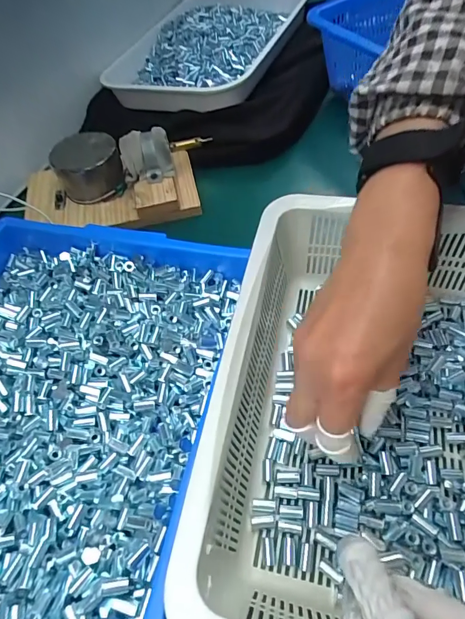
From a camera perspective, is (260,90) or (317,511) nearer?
(317,511)

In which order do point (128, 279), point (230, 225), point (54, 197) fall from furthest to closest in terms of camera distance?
1. point (230, 225)
2. point (54, 197)
3. point (128, 279)

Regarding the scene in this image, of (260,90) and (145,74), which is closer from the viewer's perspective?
(260,90)

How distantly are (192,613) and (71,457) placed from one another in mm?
159

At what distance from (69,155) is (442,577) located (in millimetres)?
531

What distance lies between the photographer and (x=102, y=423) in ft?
1.05

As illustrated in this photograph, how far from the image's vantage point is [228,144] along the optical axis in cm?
51.2

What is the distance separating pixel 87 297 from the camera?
0.40m

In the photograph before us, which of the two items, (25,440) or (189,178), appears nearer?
(25,440)

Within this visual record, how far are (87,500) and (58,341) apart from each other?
0.14m

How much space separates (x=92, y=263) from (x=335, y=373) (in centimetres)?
30.9

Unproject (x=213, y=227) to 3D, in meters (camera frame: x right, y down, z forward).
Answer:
(-0.027, -0.115, 0.554)

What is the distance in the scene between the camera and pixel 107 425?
0.32 meters

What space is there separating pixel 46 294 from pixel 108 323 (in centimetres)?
7.7

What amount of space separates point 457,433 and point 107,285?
33.5 cm

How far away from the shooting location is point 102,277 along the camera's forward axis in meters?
0.40

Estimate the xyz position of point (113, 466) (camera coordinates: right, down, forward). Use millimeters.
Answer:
(-92, 122, 306)

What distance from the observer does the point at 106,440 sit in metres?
0.32

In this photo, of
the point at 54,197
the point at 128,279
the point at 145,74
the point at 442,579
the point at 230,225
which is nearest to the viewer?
the point at 442,579

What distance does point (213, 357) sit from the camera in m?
0.34

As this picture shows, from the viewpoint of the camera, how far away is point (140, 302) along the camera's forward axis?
1.209 ft

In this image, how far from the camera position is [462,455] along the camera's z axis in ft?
0.97

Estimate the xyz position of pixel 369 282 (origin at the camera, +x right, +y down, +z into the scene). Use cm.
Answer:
(7.4, -1.5, 21.3)
